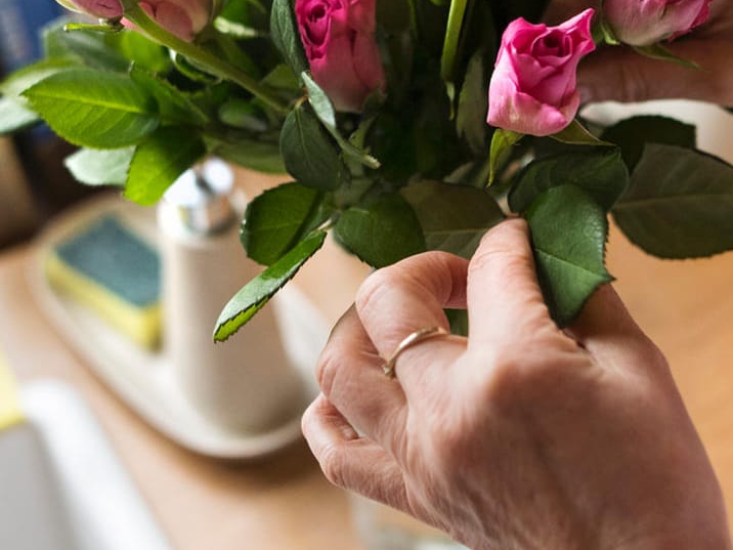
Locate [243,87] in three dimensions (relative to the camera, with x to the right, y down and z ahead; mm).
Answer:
(-51, -78, 461)

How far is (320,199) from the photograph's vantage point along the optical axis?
460 millimetres

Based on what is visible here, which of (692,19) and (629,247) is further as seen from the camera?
(629,247)

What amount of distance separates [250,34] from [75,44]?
0.08 metres

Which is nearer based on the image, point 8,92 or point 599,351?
point 599,351

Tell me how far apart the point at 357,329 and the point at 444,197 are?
0.06 m

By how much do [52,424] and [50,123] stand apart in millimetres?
420

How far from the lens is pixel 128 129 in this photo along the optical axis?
1.53 ft

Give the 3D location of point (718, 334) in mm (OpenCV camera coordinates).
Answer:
(260, 43, 855)

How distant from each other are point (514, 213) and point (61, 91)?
19 centimetres

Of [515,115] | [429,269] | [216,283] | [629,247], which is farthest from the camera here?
[629,247]

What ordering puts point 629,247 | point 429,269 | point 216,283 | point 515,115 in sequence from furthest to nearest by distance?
1. point 629,247
2. point 216,283
3. point 429,269
4. point 515,115

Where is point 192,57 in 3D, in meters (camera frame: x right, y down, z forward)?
(-0.06, -0.08, 0.41)

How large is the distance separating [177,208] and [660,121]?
306 mm

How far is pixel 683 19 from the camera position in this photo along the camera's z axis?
378mm

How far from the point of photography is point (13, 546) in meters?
0.87

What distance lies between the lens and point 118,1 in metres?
0.37

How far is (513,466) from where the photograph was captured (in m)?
0.39

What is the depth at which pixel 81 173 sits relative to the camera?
1.66 ft

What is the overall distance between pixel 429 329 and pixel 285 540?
0.38 metres

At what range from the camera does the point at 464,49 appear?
1.50 ft

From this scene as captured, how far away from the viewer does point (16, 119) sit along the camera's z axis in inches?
19.9
